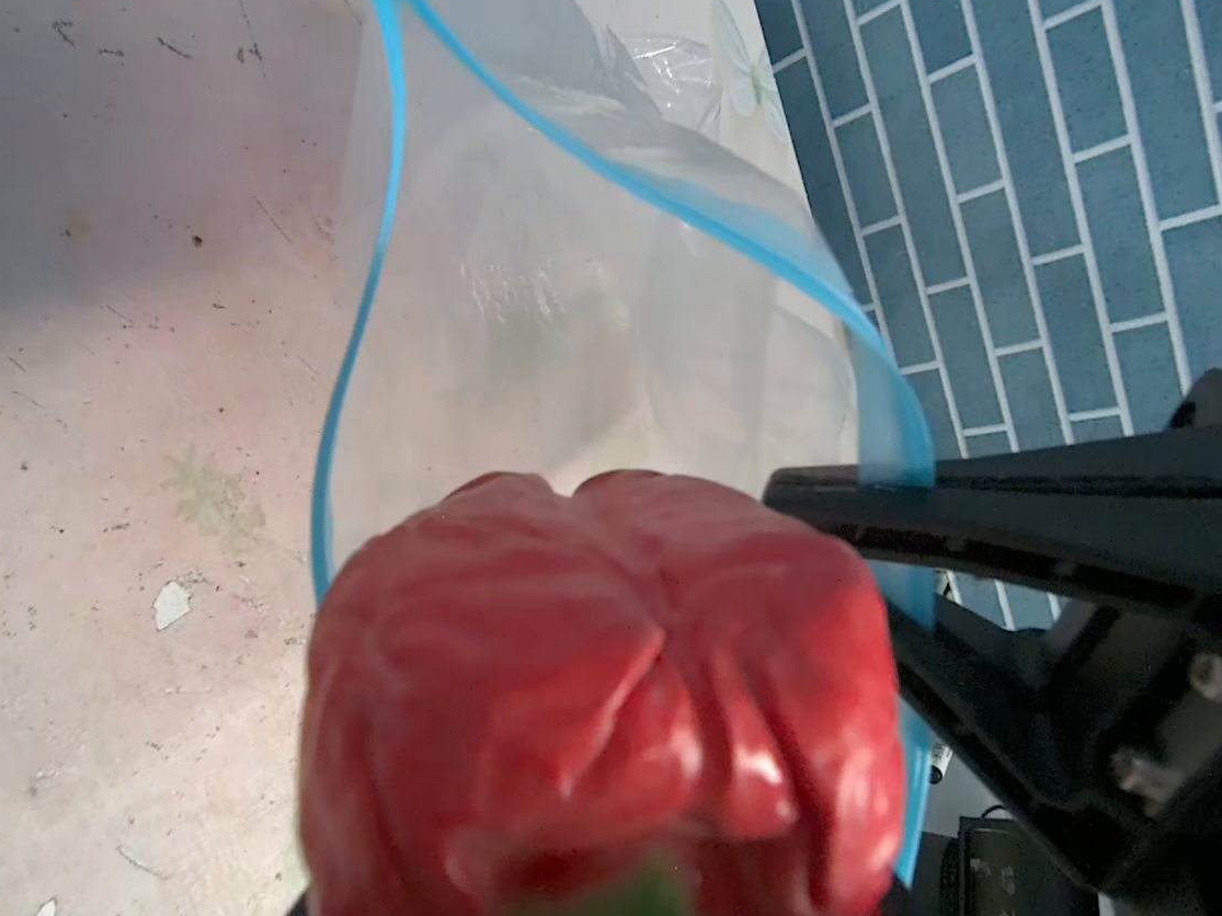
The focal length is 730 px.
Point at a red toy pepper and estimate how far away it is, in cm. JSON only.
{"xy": [606, 670], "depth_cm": 6.3}
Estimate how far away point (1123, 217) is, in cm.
55.0
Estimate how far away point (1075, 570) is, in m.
0.111
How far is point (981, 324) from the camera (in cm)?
63.3
